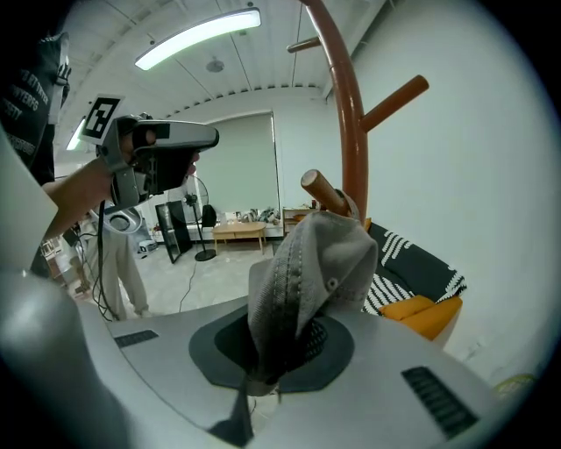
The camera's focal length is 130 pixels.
depth reading for the spot at pixel (x=212, y=178) (cm):
245
the spot at pixel (x=387, y=217) to the spot at pixel (x=212, y=178) straight line (cm):
293
the spot at pixel (x=300, y=103) depth estimate (cm):
191
the spot at pixel (x=214, y=218) camera depth (cm):
257
nearer to lens (the spot at pixel (x=387, y=217) / the spot at pixel (x=244, y=237)):
spot at pixel (x=387, y=217)
Distance (the spot at pixel (x=214, y=218), the spot at pixel (x=244, y=237)) (cm):
98
the spot at pixel (x=238, y=130) range from camera (cm):
218
the spot at pixel (x=181, y=119) depth (from camera) (cm):
190
